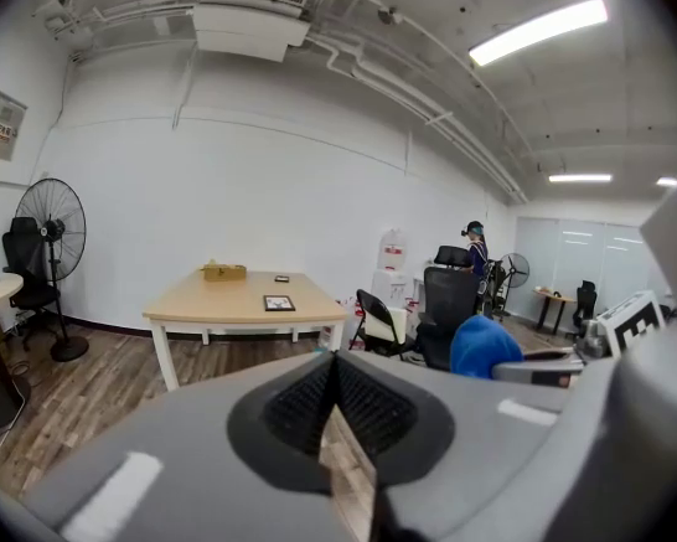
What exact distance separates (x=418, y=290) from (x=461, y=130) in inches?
88.66

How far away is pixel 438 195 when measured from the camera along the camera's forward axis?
2554 mm

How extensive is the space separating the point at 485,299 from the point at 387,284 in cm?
114.7

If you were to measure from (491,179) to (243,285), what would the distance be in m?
5.140

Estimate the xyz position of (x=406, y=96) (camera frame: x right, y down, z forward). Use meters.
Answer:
(0.770, -1.893, 1.512)

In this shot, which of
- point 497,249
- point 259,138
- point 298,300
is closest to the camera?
point 298,300

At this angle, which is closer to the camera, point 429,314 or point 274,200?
point 429,314

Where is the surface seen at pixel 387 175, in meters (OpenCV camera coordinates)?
(0.612, -1.167, 2.103)

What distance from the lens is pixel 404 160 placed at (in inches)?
85.90

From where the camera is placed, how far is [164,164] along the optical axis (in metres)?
1.114

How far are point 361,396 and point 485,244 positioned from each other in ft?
8.288

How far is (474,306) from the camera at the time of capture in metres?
1.416

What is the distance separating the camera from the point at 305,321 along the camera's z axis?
88.6 cm

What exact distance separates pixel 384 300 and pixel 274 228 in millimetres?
1385

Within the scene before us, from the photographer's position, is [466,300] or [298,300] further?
[466,300]

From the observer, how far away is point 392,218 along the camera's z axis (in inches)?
88.12

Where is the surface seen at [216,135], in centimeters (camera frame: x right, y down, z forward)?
(-110.4, -123.5, 126.2)

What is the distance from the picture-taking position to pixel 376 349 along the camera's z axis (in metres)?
1.327

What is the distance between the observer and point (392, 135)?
204.1 cm

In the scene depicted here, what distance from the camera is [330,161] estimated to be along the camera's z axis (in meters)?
1.775

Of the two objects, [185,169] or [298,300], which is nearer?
[298,300]

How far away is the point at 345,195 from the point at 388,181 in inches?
25.50

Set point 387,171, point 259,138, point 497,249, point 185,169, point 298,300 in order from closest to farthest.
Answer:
point 298,300 < point 185,169 < point 259,138 < point 387,171 < point 497,249
